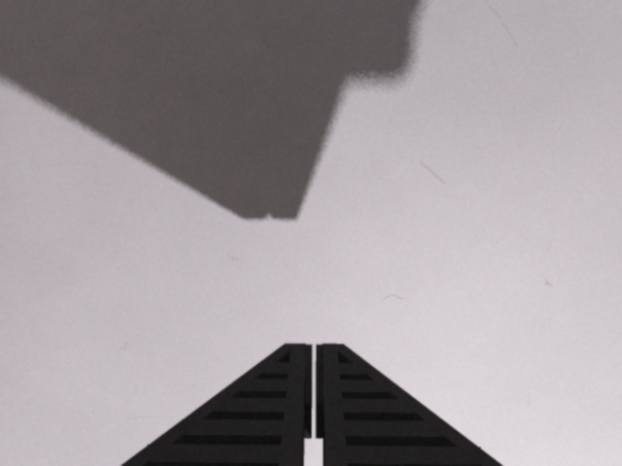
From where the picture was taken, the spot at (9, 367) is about 6 inches away.
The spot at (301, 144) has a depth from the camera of 5 inches.
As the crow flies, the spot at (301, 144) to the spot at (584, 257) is 3 inches.
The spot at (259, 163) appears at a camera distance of 5 inches.
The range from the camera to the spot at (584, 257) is 5 inches.
